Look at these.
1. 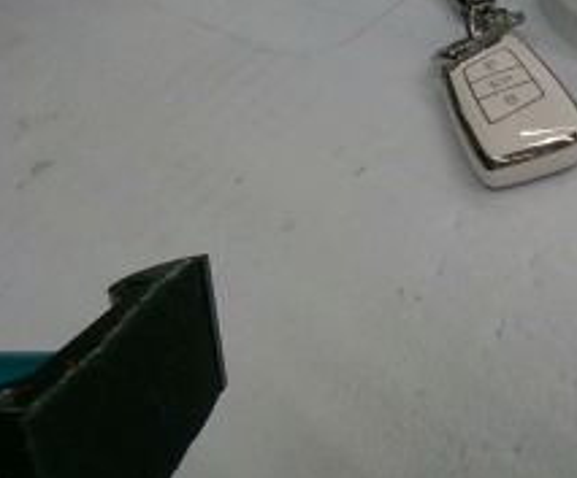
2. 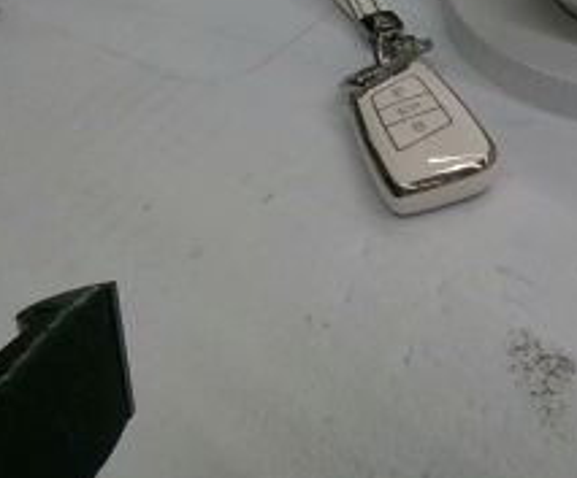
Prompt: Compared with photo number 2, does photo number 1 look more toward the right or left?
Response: left

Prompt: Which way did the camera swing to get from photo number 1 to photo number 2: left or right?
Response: right

